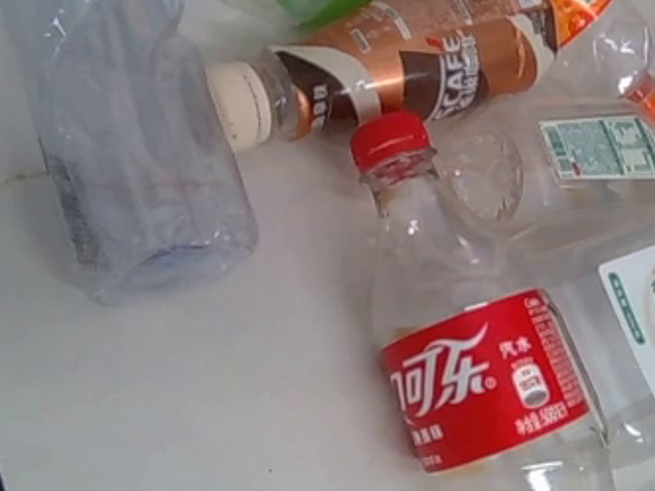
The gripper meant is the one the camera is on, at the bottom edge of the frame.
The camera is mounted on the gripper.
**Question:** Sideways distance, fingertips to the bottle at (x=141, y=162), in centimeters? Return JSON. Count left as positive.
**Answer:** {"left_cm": 7.1}

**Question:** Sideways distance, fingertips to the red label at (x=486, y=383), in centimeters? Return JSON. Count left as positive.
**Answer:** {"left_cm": -3.3}

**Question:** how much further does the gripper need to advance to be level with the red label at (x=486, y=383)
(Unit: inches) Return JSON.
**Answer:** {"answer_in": 5.1}

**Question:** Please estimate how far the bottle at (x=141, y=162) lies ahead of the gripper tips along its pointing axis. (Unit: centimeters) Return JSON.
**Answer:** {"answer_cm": 13.9}

